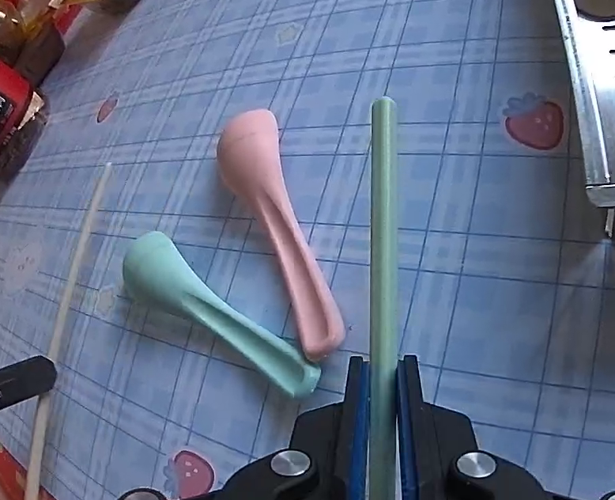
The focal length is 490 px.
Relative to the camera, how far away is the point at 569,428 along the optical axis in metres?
0.130

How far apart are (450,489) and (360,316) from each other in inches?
4.28

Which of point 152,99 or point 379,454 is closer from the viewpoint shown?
point 379,454

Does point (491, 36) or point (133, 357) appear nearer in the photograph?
point (491, 36)

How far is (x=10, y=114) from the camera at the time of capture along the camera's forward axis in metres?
0.393

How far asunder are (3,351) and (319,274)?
0.924ft

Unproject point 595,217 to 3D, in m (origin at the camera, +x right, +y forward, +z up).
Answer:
(0.101, 0.150, 0.012)

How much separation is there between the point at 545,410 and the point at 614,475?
0.032 m

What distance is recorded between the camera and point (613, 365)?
12.9cm

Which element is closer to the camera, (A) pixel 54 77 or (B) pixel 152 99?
(B) pixel 152 99

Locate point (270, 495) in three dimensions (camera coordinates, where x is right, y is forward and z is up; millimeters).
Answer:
(-7, 73, -40)

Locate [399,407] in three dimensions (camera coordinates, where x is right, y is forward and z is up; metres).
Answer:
(0.020, 0.102, -0.035)

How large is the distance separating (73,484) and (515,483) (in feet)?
0.828

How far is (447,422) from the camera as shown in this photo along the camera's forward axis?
9.2 centimetres

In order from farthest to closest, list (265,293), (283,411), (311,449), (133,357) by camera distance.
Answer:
(133,357), (265,293), (283,411), (311,449)

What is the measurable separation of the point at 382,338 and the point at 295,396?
59 mm

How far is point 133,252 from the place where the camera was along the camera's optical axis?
0.239 m

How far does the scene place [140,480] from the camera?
20.8 centimetres

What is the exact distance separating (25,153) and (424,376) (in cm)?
43.4

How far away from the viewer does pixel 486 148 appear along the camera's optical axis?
7.17 inches

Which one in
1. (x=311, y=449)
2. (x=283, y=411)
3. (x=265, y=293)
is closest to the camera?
(x=311, y=449)

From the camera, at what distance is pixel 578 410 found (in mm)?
130

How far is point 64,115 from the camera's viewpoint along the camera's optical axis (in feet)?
1.342
